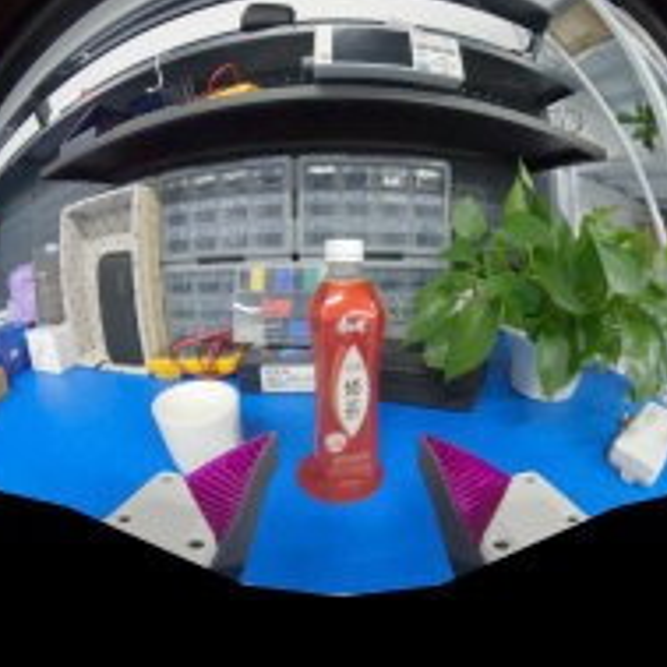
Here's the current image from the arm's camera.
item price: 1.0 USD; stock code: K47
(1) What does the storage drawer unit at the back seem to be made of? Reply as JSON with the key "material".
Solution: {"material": "plastic"}
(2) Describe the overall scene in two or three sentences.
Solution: A gripper with purple ridged fingers reaches over a blue work surface, where a drink bottle stands near a white cup and a leafy plant. Behind them are clear-fronted storage drawers, with a dark shelf holding equipment above.
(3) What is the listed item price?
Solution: The listed item price is 1.0 USD.
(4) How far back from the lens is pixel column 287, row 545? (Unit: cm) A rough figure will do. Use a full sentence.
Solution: The depth of pixel column 287, row 545 is 20 cm.
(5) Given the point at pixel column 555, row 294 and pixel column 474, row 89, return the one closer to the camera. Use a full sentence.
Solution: Between the point at pixel column 555, row 294 and pixel column 474, row 89, the one closer to the camera is the point at pixel column 555, row 294.
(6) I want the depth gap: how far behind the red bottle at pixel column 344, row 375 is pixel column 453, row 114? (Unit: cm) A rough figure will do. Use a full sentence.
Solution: Relative to the red bottle at pixel column 344, row 375, pixel column 453, row 114 is further back by 13 cm.
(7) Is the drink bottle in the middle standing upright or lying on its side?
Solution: The bottle is standing upright.
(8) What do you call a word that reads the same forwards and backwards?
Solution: It is called a palindrome.
